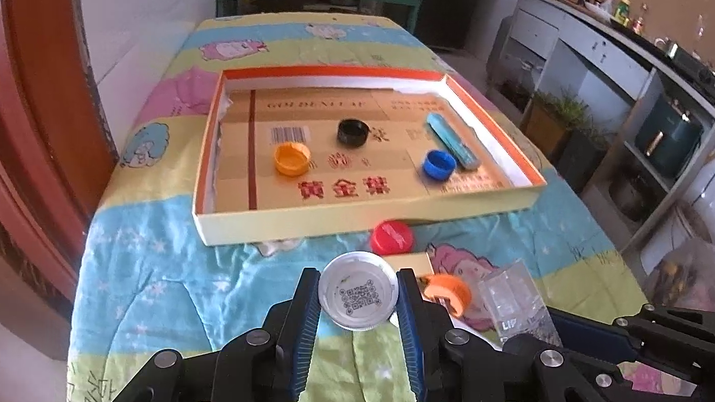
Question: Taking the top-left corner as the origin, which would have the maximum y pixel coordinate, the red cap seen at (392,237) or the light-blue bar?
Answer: The red cap.

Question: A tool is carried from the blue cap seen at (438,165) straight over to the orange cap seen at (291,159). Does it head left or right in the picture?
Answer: Left.

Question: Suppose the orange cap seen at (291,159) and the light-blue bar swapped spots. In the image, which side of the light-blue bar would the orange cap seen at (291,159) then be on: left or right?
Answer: Right.

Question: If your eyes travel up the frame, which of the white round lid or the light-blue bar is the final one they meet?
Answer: The light-blue bar.

